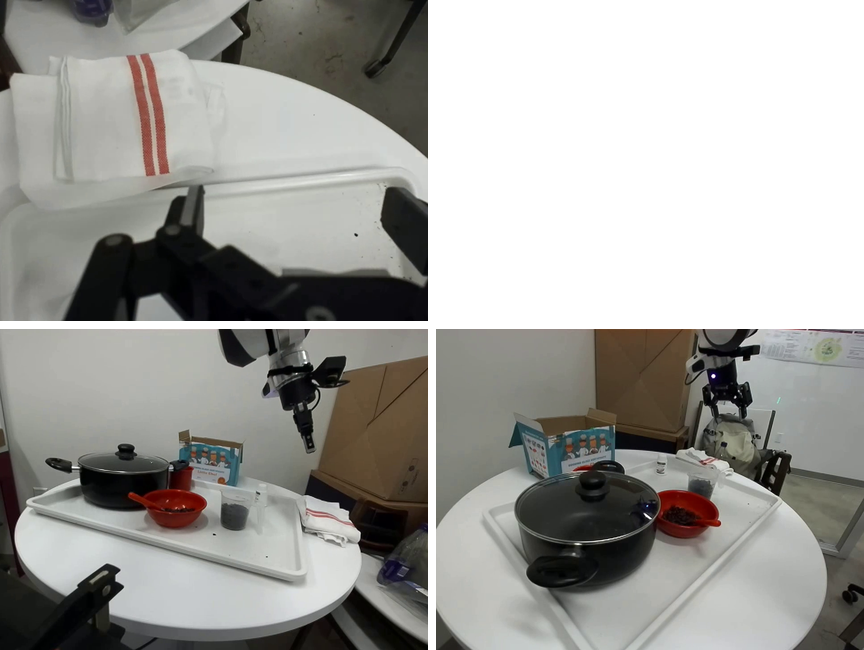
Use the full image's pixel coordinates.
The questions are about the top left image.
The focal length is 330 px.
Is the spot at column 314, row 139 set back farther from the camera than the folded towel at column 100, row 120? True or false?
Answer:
true
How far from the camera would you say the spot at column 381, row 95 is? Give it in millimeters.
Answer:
Estimated at 1293 mm.
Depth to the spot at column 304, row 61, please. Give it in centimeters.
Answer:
130.2 cm or so.
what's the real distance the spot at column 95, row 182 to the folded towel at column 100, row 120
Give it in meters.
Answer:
Roughly 0.062 m in a straight line.
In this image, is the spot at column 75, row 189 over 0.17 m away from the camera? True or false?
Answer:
true
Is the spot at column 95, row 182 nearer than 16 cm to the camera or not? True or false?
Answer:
false
